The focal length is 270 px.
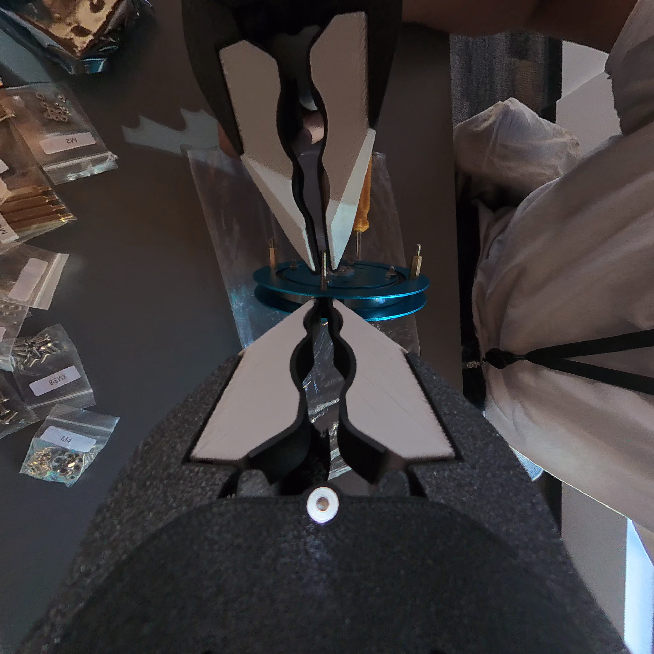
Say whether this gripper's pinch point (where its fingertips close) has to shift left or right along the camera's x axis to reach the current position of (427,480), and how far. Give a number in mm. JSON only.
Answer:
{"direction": "right", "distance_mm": 22}

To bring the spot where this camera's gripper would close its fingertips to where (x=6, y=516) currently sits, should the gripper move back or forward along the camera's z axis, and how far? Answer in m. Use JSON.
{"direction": "forward", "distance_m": 0.044}

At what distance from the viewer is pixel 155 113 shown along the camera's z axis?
0.670 ft

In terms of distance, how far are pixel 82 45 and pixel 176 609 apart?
0.288m

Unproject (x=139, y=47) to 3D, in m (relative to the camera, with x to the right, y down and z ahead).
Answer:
(-0.135, -0.201, 0.198)

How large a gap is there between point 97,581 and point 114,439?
216mm

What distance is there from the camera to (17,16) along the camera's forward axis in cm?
16.2

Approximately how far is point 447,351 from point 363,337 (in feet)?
0.776

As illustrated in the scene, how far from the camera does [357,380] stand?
8.5cm

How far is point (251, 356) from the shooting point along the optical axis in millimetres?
94

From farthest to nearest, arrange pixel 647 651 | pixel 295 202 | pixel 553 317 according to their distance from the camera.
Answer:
pixel 647 651 > pixel 553 317 > pixel 295 202

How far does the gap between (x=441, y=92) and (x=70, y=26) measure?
29.8 cm

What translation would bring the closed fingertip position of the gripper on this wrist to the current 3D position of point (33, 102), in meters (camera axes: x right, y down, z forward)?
(-0.193, -0.133, 0.028)

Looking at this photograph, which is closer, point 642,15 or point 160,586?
point 160,586

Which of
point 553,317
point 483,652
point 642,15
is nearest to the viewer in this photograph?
point 483,652

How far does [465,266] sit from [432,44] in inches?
10.90

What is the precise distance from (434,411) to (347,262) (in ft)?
0.453

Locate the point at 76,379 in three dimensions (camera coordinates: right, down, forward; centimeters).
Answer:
(-18.5, 3.8, 20.2)

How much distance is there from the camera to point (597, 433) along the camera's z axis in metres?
0.292

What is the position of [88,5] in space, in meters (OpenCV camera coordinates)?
(-0.150, -0.202, 0.172)

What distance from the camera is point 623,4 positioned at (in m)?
0.217

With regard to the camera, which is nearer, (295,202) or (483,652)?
(483,652)

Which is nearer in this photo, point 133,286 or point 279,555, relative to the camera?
point 279,555

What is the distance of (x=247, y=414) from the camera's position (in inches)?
2.90

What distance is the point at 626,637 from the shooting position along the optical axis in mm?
1273

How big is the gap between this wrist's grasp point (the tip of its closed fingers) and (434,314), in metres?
0.185

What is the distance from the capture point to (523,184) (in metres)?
0.421
